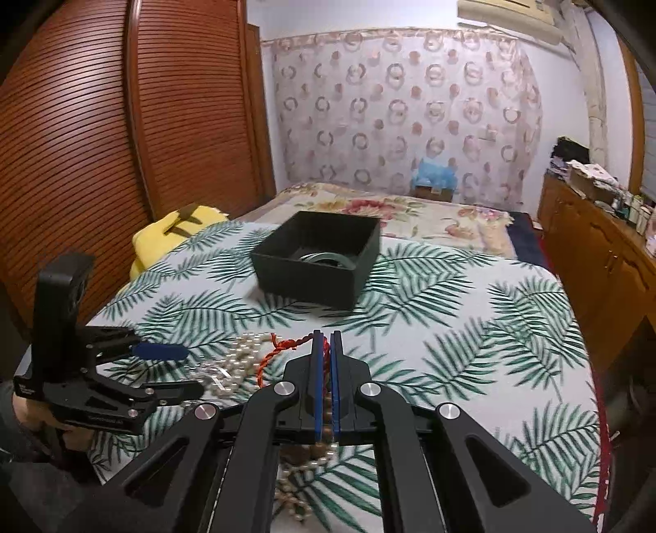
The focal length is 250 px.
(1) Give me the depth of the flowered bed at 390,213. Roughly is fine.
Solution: 47 inches
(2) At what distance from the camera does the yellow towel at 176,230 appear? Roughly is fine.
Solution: 27 inches
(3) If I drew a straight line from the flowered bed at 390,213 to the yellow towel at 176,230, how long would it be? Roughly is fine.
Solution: 37 inches
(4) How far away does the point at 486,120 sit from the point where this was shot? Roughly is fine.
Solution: 54 inches
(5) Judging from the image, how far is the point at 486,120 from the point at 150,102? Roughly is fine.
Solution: 83 inches
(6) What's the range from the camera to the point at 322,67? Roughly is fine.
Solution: 63 inches
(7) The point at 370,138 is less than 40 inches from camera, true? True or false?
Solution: false
